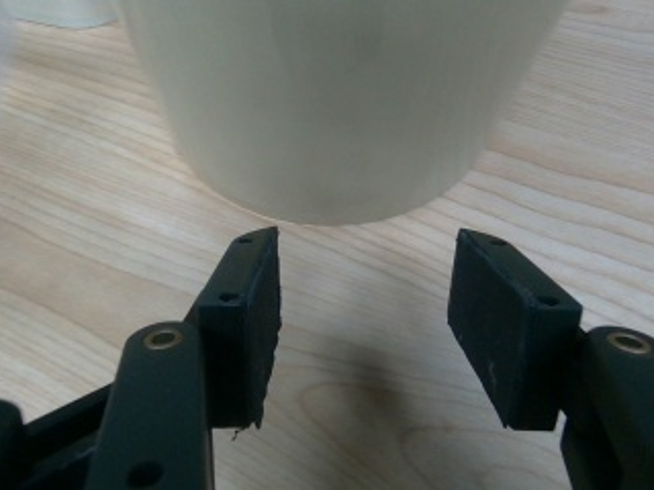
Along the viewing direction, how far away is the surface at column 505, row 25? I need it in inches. 4.0 inches
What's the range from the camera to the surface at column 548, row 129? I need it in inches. 7.0 inches
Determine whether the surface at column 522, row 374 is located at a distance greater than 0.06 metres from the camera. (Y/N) Y
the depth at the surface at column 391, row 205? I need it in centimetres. 14.8 centimetres
